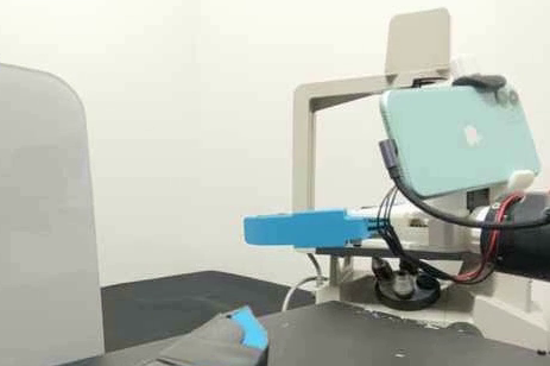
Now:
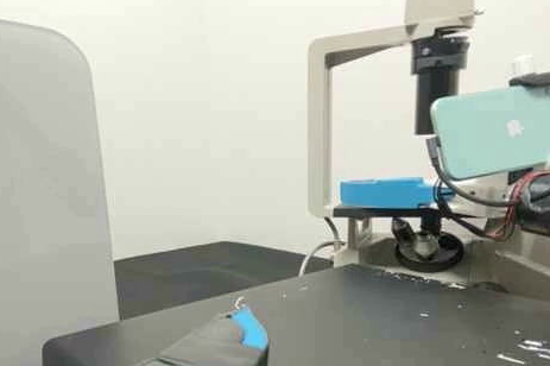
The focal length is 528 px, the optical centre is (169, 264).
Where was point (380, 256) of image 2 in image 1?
[360, 293]
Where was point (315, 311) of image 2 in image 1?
[296, 349]
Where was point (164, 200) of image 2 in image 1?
[152, 228]
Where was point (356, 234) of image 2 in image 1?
[338, 271]
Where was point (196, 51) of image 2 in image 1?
[187, 86]
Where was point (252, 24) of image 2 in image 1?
[241, 63]
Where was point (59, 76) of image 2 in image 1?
[55, 116]
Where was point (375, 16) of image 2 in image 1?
[359, 61]
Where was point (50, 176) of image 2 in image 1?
[42, 211]
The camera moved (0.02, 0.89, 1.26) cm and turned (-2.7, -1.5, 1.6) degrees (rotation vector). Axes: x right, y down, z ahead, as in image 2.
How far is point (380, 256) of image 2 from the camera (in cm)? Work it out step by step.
Match in image 1: (360, 293)
Lens distortion: small
Without the rotation = (360, 293) rotated by (2.7, 1.5, -1.6) degrees = (376, 263)
Parallax in y = 263 − 256 = 7 px, too small to triangulate
Depth ≈ 65.6 cm
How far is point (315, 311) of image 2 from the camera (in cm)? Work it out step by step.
Match in image 1: (296, 349)
Lens distortion: small
Without the rotation = (296, 349) rotated by (2.7, 1.5, -1.6) degrees = (312, 320)
Parallax in y = 320 − 311 = 9 px, too small to triangulate
Depth ≈ 44.6 cm
